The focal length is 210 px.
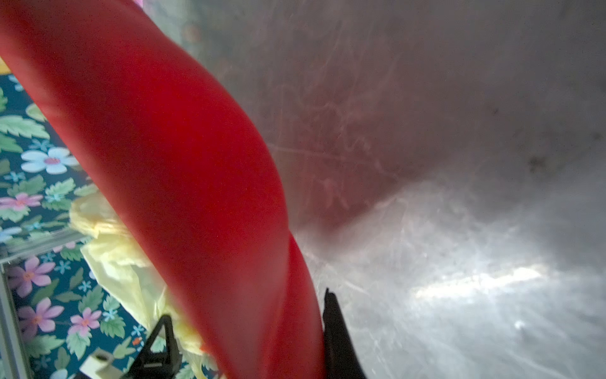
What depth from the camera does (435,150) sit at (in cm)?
10.4

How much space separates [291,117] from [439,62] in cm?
10.4

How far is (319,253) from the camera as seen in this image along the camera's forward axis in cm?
18.7

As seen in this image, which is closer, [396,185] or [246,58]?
[396,185]

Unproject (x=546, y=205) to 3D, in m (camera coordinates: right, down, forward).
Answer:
(0.089, 0.008, 0.082)

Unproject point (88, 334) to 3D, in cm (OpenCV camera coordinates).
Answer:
(-67.7, 42.1, 63.0)

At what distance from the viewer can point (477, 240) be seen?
0.333 ft

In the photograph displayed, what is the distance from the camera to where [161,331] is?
15.72 inches

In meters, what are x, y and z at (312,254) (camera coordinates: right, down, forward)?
(-0.003, 0.061, 0.195)

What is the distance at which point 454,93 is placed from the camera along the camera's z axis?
0.093m

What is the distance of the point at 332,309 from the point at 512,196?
85 millimetres

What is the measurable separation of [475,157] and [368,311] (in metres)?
0.129

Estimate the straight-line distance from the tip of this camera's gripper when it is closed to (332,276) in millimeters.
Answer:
93

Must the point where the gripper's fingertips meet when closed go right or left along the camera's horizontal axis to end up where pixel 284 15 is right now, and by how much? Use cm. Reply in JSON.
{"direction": "left", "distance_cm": 2.1}

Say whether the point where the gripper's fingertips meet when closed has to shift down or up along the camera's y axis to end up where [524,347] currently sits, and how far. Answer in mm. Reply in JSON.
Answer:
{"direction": "down", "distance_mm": 23}

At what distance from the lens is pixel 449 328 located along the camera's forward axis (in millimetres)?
123

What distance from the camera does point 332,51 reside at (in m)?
0.128

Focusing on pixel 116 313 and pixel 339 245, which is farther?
pixel 116 313

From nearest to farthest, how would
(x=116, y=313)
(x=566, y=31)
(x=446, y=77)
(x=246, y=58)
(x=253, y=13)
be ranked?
(x=566, y=31) < (x=446, y=77) < (x=253, y=13) < (x=246, y=58) < (x=116, y=313)

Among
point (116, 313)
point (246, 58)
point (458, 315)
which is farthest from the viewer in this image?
point (116, 313)

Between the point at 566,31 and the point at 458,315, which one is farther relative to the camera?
the point at 458,315

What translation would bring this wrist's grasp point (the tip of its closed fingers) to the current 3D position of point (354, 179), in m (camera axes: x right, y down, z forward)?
(0.027, -0.052, 0.047)

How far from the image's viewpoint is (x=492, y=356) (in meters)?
0.111

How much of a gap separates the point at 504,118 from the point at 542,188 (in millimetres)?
29

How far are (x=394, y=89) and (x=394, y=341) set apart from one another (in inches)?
6.32

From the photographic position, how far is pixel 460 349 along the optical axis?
0.122 meters

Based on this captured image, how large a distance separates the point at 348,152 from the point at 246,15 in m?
0.138
